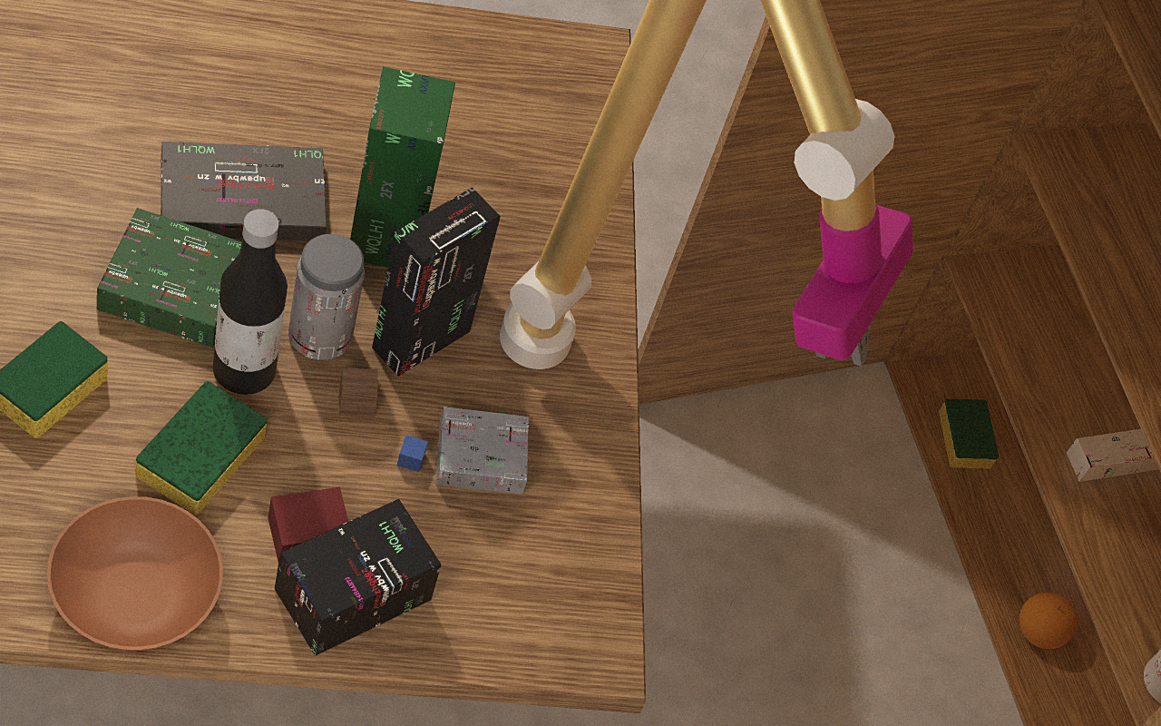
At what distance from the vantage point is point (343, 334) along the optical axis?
2.060 metres

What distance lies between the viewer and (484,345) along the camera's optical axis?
213.7 cm

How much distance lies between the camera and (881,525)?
2938 mm

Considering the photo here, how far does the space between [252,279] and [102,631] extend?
0.334 m

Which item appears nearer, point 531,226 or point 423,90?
point 423,90

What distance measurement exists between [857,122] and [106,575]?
780 millimetres

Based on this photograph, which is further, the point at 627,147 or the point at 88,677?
the point at 88,677

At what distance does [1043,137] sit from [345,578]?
120.1 centimetres

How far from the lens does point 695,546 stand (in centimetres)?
286.4

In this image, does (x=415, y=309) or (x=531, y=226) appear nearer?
(x=415, y=309)

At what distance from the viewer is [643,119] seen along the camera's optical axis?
1.821 m

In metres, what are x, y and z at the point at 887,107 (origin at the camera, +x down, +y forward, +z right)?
(-0.299, 2.538, 0.360)

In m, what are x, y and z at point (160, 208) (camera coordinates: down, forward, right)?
(-0.153, 2.143, -0.415)

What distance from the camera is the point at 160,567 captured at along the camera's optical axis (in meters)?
1.932

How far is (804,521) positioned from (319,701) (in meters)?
0.709

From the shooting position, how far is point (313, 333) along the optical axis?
2.049m

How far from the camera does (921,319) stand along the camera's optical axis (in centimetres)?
300.7

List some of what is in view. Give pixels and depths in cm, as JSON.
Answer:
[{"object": "bowl", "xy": [134, 573], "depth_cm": 192.4}]
